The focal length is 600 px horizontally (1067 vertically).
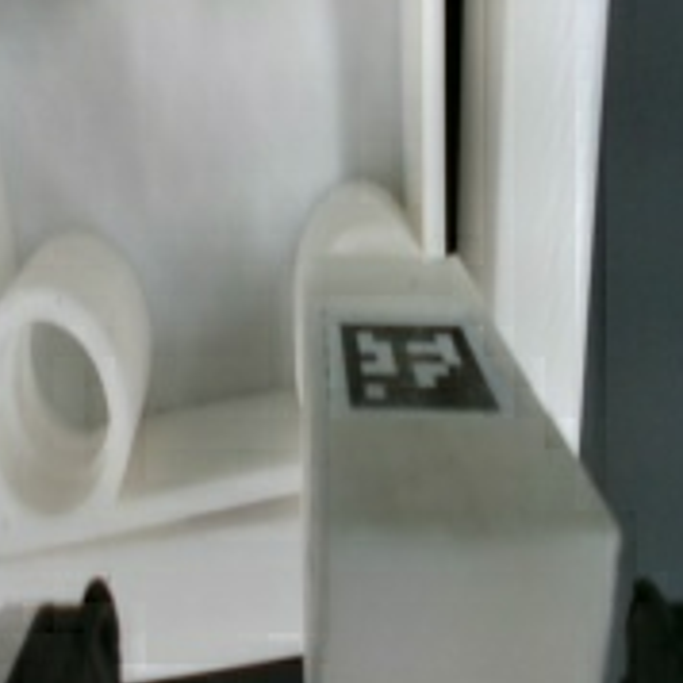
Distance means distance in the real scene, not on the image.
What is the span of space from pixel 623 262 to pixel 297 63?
0.093 m

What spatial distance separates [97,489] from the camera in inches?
5.26

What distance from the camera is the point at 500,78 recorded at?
4.97 inches

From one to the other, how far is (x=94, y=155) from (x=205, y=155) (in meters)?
0.026

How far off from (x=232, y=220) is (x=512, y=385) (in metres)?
0.083

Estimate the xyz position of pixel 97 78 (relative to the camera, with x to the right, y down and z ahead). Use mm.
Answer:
(-57, -34, 140)

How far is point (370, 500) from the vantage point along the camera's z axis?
0.073 meters

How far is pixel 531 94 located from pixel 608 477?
0.272 feet

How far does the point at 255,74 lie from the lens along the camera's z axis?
0.144 meters

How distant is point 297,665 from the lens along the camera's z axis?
7.05 inches

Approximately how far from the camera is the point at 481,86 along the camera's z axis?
131 millimetres

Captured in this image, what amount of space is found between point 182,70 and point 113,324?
3.7 cm

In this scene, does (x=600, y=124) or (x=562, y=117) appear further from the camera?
(x=600, y=124)

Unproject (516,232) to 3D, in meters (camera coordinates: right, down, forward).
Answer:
(0.038, -0.014, 0.133)

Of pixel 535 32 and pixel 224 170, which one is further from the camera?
pixel 224 170

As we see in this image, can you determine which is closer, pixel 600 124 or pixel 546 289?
pixel 546 289

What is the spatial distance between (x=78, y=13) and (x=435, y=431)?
0.103m

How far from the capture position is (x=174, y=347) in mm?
156

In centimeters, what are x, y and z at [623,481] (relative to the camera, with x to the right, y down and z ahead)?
(8.3, 2.3, 18.0)

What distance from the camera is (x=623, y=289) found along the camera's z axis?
16.8 centimetres

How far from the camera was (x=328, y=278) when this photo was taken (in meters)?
0.120
